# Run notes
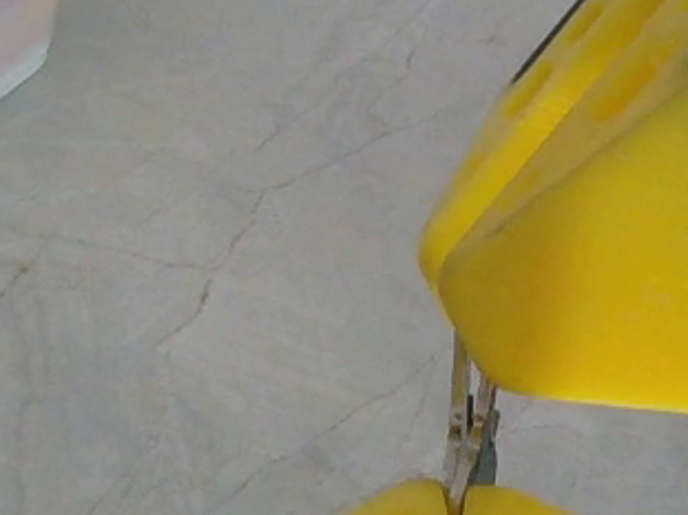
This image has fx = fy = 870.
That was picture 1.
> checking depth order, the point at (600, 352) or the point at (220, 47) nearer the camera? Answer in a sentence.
Comparing the point at (600, 352) and the point at (220, 47), the smaller distance from the camera belongs to the point at (600, 352).
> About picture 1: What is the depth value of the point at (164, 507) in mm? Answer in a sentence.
The estimated depth of the point at (164, 507) from the camera is 261 millimeters.
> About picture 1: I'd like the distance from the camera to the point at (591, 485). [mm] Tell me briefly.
The point at (591, 485) is at a depth of 319 millimeters.
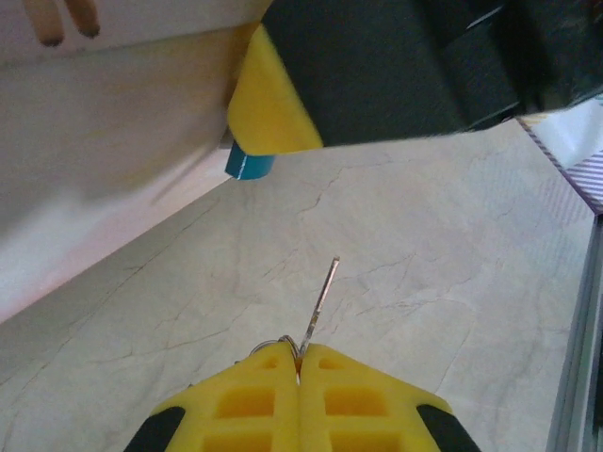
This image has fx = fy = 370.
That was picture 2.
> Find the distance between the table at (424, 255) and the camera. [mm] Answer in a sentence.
The distance from the camera to the table at (424, 255) is 287 millimeters.
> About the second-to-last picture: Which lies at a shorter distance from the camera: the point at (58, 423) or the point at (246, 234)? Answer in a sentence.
Between the point at (58, 423) and the point at (246, 234), the lens is nearest to the point at (58, 423).
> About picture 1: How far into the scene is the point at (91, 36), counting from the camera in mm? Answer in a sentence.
Seen from the camera, the point at (91, 36) lies at a depth of 307 millimeters.
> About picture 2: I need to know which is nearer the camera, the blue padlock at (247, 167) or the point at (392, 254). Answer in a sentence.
Looking at the blue padlock at (247, 167) and the point at (392, 254), what sits nearer the lens is the blue padlock at (247, 167).
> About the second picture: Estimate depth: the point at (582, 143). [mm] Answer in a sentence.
The camera sees the point at (582, 143) at a depth of 567 millimeters.
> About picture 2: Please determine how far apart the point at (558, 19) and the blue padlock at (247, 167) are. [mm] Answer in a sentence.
distance from the point at (558, 19) to the blue padlock at (247, 167) is roughly 91 millimeters
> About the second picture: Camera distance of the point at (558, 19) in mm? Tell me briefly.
The point at (558, 19) is at a depth of 60 millimeters.
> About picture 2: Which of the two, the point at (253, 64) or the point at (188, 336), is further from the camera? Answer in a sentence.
As for the point at (253, 64) and the point at (188, 336), the farther away is the point at (188, 336).
